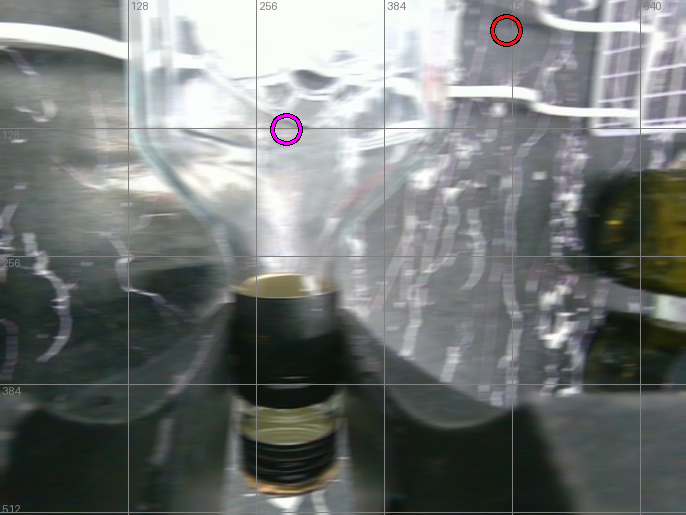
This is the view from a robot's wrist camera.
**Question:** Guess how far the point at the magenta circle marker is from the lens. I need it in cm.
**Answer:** 10.6 centimeters.

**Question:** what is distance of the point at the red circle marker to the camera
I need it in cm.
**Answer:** 22.7 centimeters.

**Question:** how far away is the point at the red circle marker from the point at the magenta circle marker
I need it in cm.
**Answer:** 16.9 centimeters.

